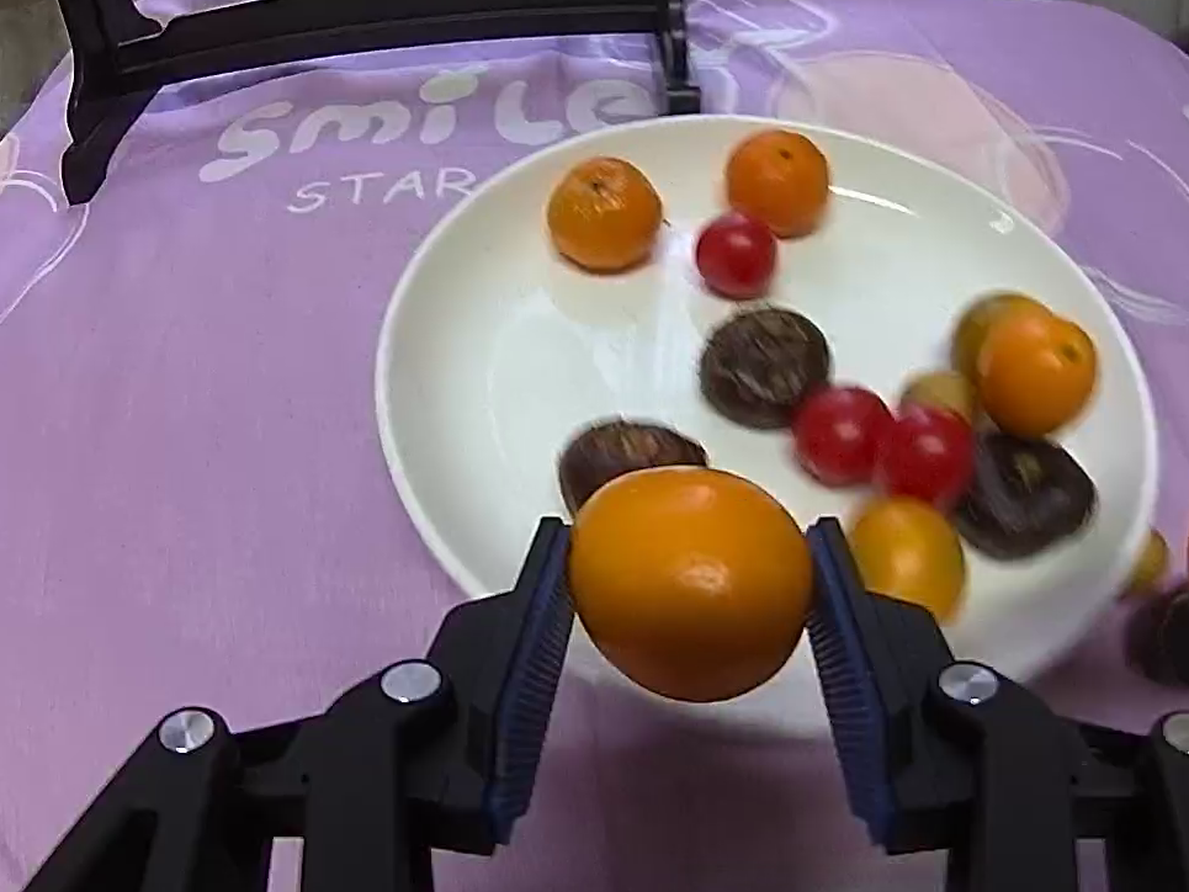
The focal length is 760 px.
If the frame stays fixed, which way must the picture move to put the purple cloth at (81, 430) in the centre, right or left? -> right
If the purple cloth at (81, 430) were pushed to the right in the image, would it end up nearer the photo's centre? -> yes
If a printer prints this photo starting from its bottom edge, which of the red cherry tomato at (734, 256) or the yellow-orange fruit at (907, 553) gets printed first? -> the yellow-orange fruit
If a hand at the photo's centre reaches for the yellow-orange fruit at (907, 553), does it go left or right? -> right
